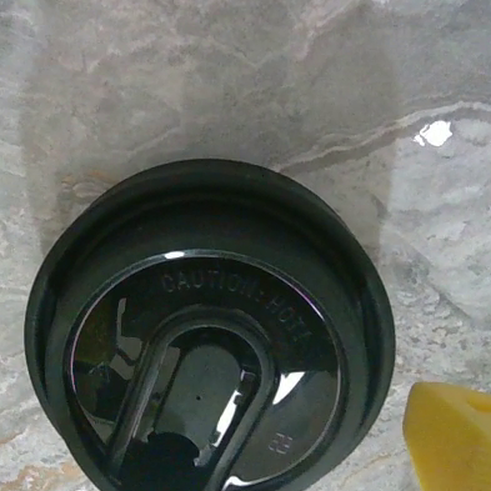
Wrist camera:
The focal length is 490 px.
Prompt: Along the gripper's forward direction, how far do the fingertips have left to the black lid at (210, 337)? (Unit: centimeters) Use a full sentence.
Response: The along-axis distance from the fingertips to the black lid at (210, 337) works out to 1.3 cm.

